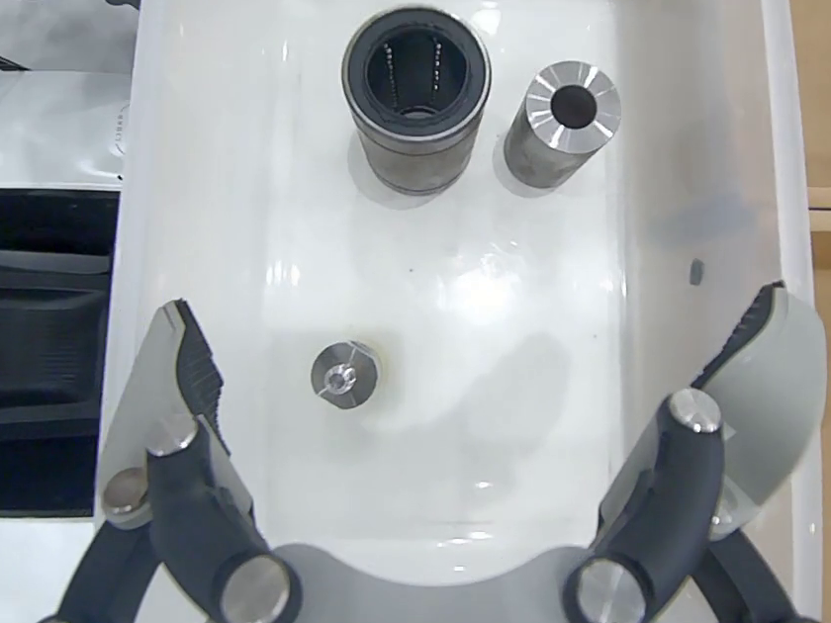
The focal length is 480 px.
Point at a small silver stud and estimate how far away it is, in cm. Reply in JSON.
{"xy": [345, 375], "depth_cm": 16.7}
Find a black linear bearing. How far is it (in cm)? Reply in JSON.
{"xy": [416, 99], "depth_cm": 21.6}
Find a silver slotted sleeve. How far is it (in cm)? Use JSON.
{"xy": [563, 125], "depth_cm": 19.2}
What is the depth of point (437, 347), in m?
0.222
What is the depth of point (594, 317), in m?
0.228
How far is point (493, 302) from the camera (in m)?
0.225
